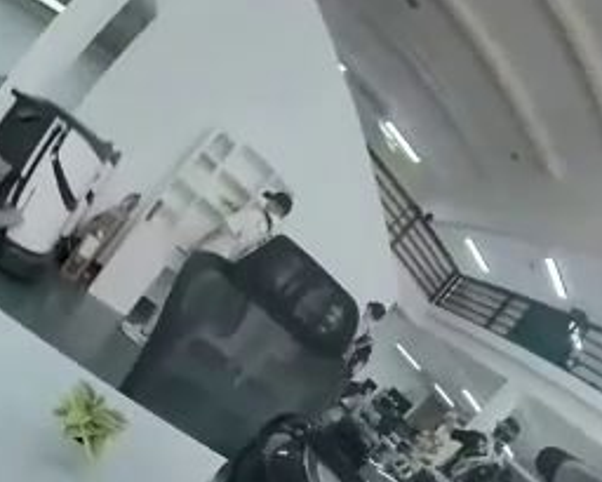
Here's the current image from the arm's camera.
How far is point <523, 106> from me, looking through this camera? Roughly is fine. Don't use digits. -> five hundred ninety-five centimetres
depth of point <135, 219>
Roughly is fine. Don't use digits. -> three hundred eleven centimetres
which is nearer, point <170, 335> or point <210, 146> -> point <170, 335>
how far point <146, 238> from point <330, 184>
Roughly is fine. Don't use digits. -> one hundred ninety-eight centimetres
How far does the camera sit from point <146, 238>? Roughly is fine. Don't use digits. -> three hundred one centimetres
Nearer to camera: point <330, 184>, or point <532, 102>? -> point <330, 184>
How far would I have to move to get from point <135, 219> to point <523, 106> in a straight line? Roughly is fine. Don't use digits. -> six hundred thirty-two centimetres
